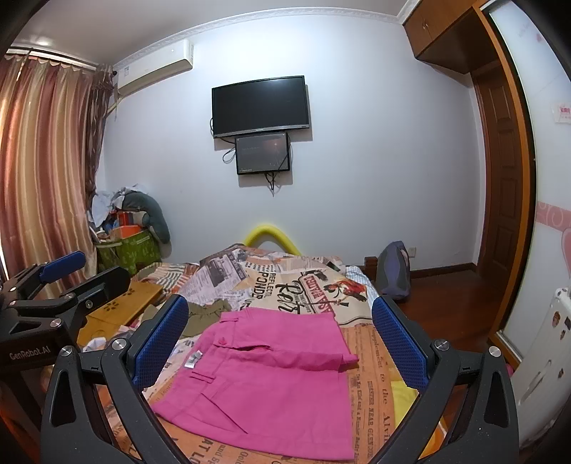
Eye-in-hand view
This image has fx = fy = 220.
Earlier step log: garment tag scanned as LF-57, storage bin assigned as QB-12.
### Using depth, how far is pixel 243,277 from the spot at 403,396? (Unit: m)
0.70 meters

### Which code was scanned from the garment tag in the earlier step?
The garment tag was scanned as LF-57.

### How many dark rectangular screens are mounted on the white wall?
Two

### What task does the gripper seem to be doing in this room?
Handling or folding a pink garment

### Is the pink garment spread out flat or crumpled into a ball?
Spread out flat

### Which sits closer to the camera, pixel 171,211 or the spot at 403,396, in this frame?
The spot at 403,396

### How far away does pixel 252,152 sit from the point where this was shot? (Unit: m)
1.54 meters

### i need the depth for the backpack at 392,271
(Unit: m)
1.49 meters

